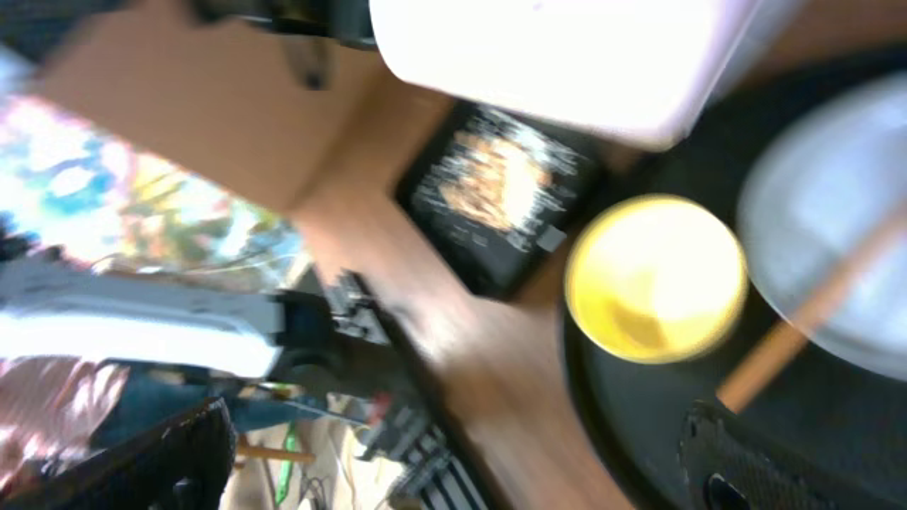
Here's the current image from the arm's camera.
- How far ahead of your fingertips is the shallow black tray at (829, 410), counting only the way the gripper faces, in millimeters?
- 137 mm
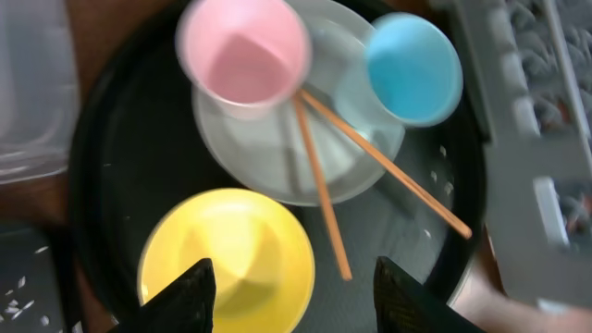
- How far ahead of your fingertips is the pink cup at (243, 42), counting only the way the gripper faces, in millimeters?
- 175 mm
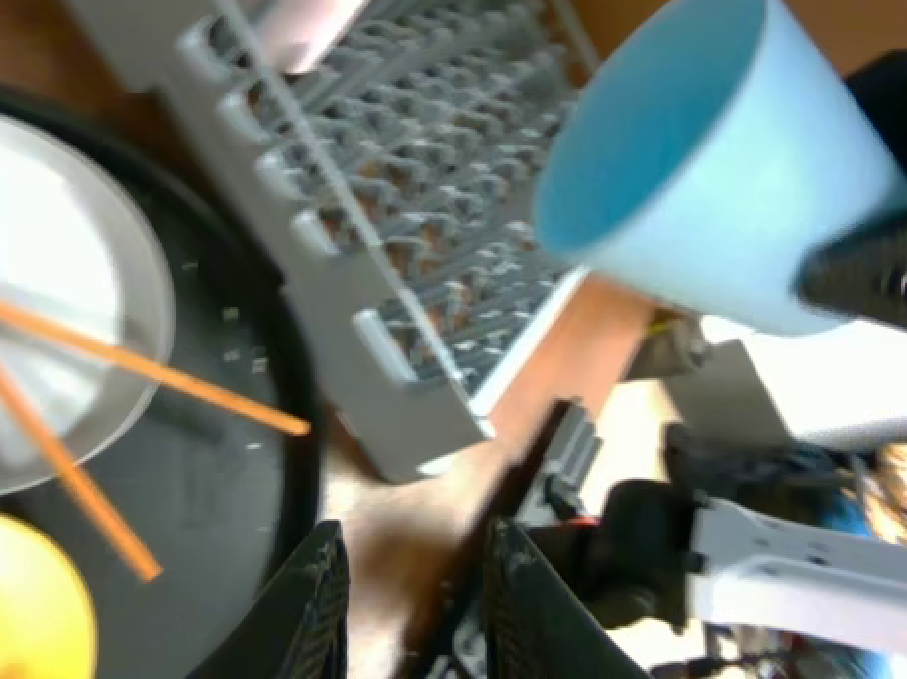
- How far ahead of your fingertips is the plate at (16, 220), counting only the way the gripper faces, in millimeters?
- 250 mm
